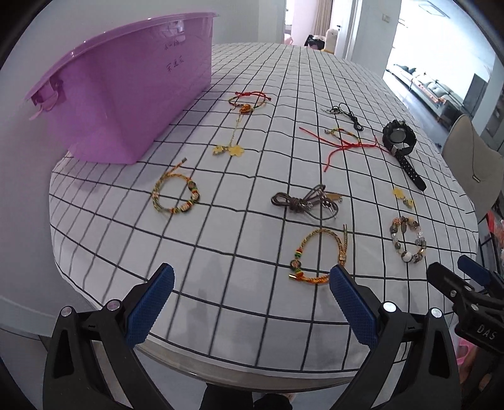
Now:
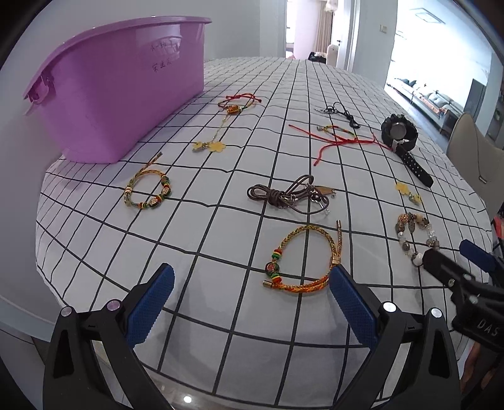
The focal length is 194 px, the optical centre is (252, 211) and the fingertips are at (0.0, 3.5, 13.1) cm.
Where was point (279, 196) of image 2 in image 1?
[298, 204]
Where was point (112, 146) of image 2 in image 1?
[130, 148]
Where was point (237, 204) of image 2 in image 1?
[263, 210]
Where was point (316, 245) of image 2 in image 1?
[327, 245]
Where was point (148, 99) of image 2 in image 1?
[163, 99]
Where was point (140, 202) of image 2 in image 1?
[171, 207]
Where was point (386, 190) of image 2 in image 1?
[384, 194]
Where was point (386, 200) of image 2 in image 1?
[384, 204]
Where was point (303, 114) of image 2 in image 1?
[311, 115]
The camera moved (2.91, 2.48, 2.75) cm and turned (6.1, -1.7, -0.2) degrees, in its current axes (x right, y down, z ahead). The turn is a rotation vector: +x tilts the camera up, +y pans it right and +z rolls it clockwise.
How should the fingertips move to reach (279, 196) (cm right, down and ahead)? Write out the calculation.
Same point in image 1: (298, 204)
Lens distortion: small
With the camera's turn undone = (298, 204) rotated by (-6.1, 1.7, 0.2) degrees = (304, 225)
Disparity in y = 225 - 196 = 29 px
Pixels from centre = 225 - 211 = 14 px
Depth = (focal length * move down - pixels from centre * move ahead) / disparity = (194 * 2.48 - 14 * 2.75) / 29 = (481.12 - 38.5) / 29 = 442.62 / 29 = 15.3 cm
Right of the camera = (x - centre x) * depth / focal length = (279 - 252) * 15.3 / 194 = 2.1 cm
Down from the camera = (y - centre y) * depth / focal length = (196 - 211) * 15.3 / 194 = -1.2 cm
Offset = (right, down, depth) - fingertips = (2.1, -1.2, 15.3) - (0.0, 3.5, 13.1) = (2.1, -4.7, 2.2) cm
If I closed now, would that point be between the fingertips? no
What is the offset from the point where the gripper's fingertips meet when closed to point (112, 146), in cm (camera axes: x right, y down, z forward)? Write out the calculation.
Same point in image 1: (130, 148)
Lens distortion: too large to triangulate
Depth by eye ≈ 19.3 cm
Right of the camera ≈ -18.1 cm
Down from the camera ≈ -8.5 cm
Offset = (right, down, depth) - fingertips = (-18.1, -8.5, 19.3) - (0.0, 3.5, 13.1) = (-18.1, -12.0, 6.2) cm
If I closed now, would that point be between the fingertips? no
